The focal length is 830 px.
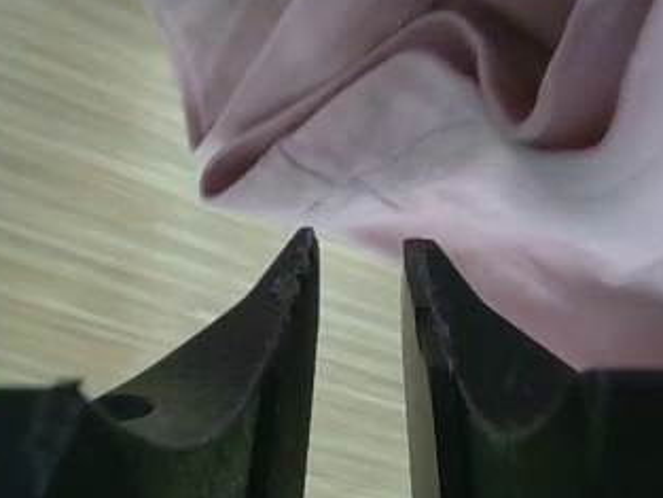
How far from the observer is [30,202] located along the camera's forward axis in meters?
0.20

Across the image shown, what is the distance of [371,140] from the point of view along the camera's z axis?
0.14 meters

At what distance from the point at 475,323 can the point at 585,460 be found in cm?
6.4

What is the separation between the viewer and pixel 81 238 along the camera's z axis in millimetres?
214

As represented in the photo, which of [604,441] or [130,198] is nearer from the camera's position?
[604,441]

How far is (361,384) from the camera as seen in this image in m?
0.27

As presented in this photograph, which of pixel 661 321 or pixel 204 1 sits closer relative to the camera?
pixel 204 1

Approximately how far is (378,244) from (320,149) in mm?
55

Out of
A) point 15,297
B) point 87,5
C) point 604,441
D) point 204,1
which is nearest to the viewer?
point 604,441

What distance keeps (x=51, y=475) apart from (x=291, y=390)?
0.203 feet

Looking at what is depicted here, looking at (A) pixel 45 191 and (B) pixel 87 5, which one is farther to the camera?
(A) pixel 45 191

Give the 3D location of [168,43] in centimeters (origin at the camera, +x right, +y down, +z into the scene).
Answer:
(-3.1, -3.9, 15.6)

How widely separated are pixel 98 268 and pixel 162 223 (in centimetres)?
2.7

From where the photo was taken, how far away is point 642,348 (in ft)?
0.67

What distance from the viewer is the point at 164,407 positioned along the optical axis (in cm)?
7.9

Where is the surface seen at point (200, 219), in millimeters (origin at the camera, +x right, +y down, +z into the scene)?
(-32, -8, 207)

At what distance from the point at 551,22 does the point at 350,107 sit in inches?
1.46

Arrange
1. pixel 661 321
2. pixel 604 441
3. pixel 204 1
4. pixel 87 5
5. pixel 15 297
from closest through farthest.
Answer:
pixel 604 441 → pixel 204 1 → pixel 87 5 → pixel 661 321 → pixel 15 297

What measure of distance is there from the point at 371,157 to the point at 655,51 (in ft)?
0.17

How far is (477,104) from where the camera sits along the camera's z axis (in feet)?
0.44

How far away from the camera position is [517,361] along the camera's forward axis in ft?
0.30

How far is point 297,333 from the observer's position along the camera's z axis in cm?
10.8

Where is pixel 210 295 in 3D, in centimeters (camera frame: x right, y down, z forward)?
(-3.2, 1.2, 23.1)
